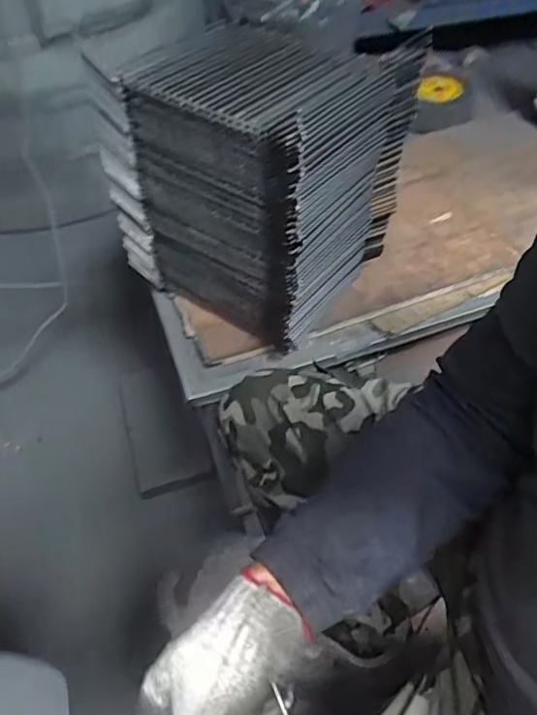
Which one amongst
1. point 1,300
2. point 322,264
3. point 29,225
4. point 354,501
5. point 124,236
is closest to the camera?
point 354,501

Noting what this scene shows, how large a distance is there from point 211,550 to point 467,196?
784 mm

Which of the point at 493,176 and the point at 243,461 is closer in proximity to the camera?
the point at 243,461

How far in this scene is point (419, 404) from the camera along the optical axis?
17.96 inches

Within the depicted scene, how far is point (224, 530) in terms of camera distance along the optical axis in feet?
3.406

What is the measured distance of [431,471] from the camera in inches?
16.87

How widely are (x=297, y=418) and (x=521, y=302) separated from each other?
0.289m

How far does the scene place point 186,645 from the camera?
374 millimetres

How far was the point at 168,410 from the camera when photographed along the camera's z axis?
1.156 metres

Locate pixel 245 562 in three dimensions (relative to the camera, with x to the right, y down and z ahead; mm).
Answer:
(-43, 383, 1039)

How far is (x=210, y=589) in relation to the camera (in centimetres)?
101.6

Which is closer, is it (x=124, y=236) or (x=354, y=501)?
(x=354, y=501)

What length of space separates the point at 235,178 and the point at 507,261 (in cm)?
47.5

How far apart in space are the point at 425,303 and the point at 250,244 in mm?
300

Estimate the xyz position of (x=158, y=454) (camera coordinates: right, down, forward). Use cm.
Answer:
(-21.9, 19.4, 110.7)

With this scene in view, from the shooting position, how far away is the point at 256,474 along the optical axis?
2.087 feet

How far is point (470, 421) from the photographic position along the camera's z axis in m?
0.429

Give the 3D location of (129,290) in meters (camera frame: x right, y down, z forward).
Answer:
(-0.309, -0.150, 1.235)

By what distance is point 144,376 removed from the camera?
1191mm

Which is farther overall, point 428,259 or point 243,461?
point 428,259

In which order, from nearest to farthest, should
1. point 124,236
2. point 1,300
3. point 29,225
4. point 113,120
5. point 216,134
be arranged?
1. point 216,134
2. point 113,120
3. point 124,236
4. point 1,300
5. point 29,225

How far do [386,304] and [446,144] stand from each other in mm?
480

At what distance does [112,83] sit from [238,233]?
0.203 metres
